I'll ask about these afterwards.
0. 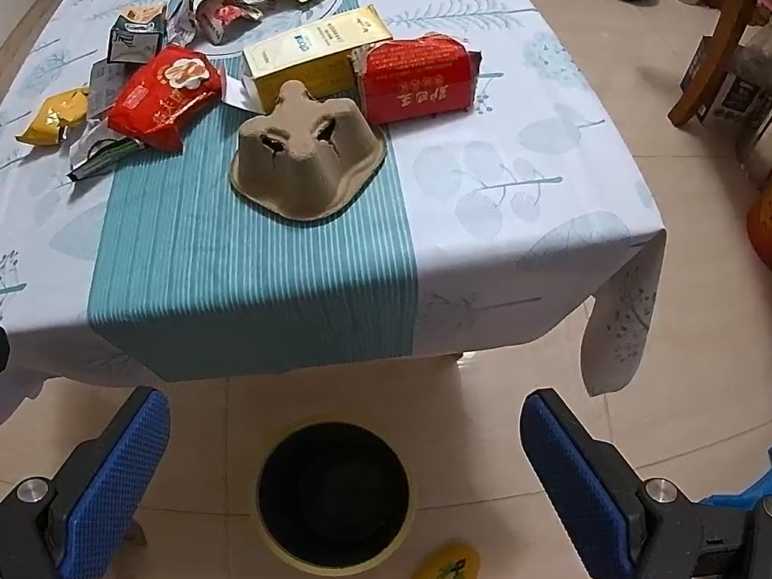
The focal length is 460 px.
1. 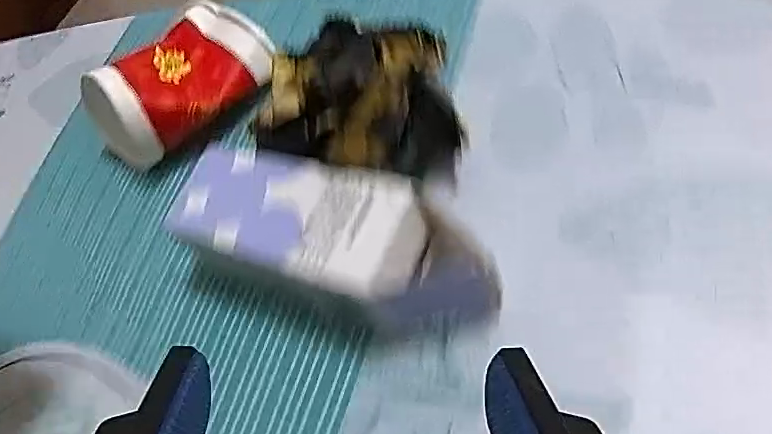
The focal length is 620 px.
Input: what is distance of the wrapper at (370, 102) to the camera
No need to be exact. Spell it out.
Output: two hundred eight millimetres
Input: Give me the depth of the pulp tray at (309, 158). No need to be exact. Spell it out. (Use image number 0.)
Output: two hundred eighty-eight millimetres
